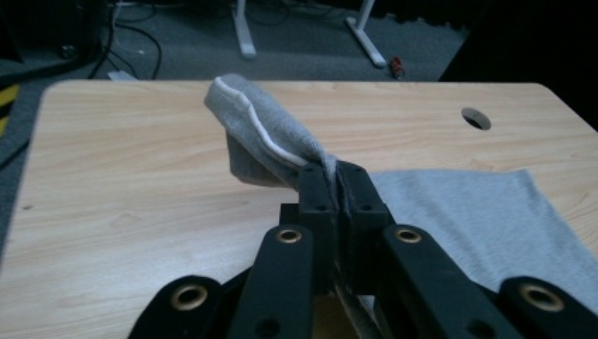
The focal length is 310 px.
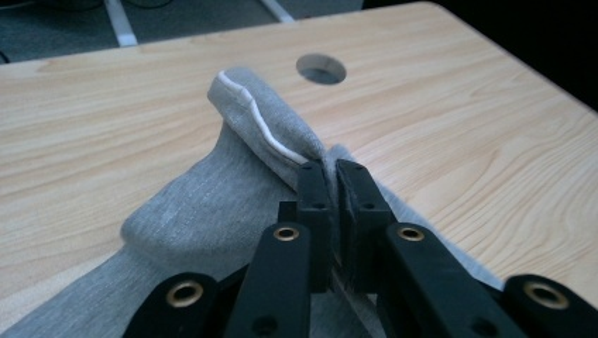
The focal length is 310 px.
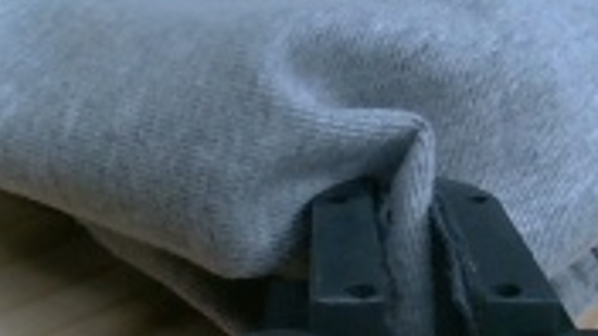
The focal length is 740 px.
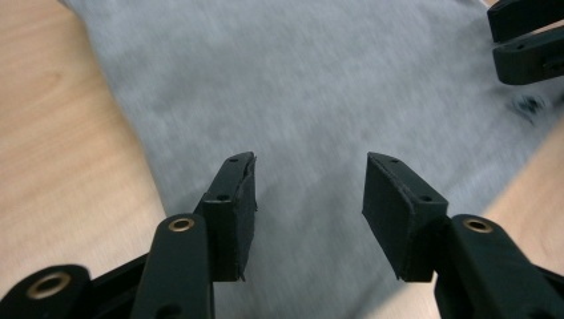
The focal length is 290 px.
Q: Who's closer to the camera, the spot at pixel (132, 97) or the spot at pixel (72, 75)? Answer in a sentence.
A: Between the spot at pixel (132, 97) and the spot at pixel (72, 75), the one that comes first in depth is the spot at pixel (132, 97).
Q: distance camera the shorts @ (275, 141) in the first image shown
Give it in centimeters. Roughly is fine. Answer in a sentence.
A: Along the camera's viewing axis, the shorts @ (275, 141) in the first image shown is 13 centimeters out.
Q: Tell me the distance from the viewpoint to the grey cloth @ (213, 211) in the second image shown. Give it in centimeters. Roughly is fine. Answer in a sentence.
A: From where the picture was taken, the grey cloth @ (213, 211) in the second image shown is about 18 centimeters away.
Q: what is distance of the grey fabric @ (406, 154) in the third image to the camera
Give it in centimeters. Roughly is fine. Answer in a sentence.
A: The distance from the camera to the grey fabric @ (406, 154) in the third image is 11 centimeters.
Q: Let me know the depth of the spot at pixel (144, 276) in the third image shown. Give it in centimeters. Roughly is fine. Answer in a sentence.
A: The spot at pixel (144, 276) in the third image shown sits 14 centimeters from the camera.
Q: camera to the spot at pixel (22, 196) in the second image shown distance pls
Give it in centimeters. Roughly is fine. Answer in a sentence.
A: The spot at pixel (22, 196) in the second image shown sits 18 centimeters from the camera.
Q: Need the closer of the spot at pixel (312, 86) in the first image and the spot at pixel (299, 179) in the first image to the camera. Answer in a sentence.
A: Measured from the camera, the closer of the spot at pixel (312, 86) in the first image and the spot at pixel (299, 179) in the first image is the spot at pixel (299, 179) in the first image.
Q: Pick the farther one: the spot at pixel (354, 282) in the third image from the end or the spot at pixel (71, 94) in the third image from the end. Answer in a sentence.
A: From the camera's viewpoint, the farther of the spot at pixel (354, 282) in the third image from the end and the spot at pixel (71, 94) in the third image from the end is the spot at pixel (71, 94) in the third image from the end.
